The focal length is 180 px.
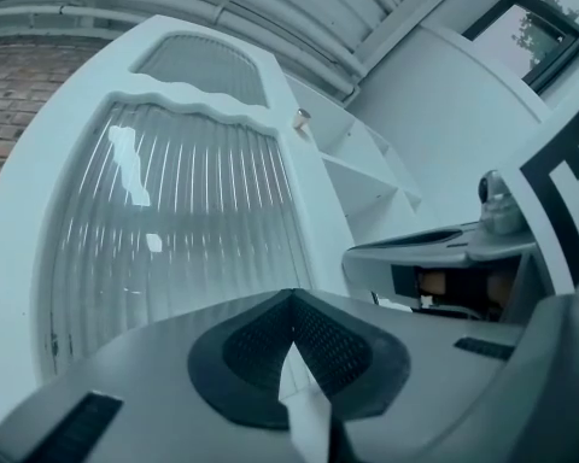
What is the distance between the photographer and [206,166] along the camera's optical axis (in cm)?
14.3

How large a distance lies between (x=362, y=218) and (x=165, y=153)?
57.4 cm

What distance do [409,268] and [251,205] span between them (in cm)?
12.5

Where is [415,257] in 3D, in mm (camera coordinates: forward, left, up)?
(84, -65, -15)

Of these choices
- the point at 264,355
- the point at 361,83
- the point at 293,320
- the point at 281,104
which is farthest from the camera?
the point at 361,83

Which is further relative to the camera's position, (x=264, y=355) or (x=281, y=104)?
(x=281, y=104)

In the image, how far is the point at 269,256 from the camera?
0.152m

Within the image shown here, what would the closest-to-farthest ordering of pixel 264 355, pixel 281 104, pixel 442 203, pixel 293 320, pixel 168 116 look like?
pixel 264 355 → pixel 293 320 → pixel 168 116 → pixel 281 104 → pixel 442 203

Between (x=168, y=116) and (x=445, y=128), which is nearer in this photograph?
(x=168, y=116)

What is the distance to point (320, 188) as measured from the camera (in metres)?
0.190

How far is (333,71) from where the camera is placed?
2.830 feet

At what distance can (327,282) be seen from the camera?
0.152 metres

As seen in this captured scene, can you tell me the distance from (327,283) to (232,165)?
0.134m

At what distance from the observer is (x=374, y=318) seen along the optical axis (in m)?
0.073

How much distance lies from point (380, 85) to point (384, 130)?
1.270 ft

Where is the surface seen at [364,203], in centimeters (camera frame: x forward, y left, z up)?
(52.6, -23.0, 8.2)

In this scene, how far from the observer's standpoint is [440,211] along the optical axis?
0.826 metres

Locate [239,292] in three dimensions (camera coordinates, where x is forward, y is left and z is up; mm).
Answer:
(136, 38, -47)

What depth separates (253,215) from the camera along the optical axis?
0.154 meters

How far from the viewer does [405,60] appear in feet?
2.626

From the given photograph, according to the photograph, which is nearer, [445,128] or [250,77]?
[250,77]

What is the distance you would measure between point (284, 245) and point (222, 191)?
0.231 feet

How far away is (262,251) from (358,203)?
0.440 meters
